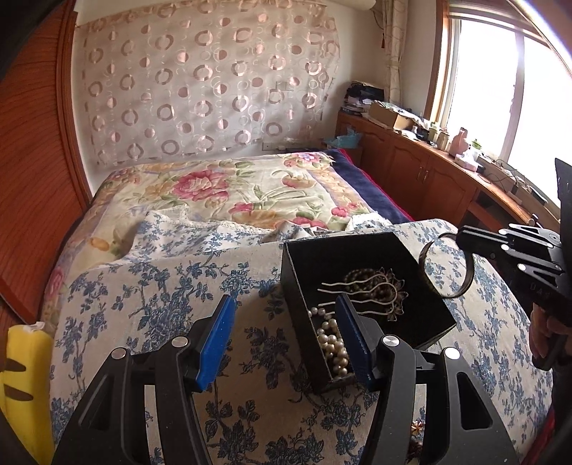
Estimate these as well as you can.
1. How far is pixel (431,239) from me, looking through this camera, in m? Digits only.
0.324
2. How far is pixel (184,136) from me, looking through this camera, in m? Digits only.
1.581
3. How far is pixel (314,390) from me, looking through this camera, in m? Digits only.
0.148
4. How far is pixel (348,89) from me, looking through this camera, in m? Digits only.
1.708
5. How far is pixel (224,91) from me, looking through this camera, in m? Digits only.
1.447
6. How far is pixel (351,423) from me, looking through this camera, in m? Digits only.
0.129
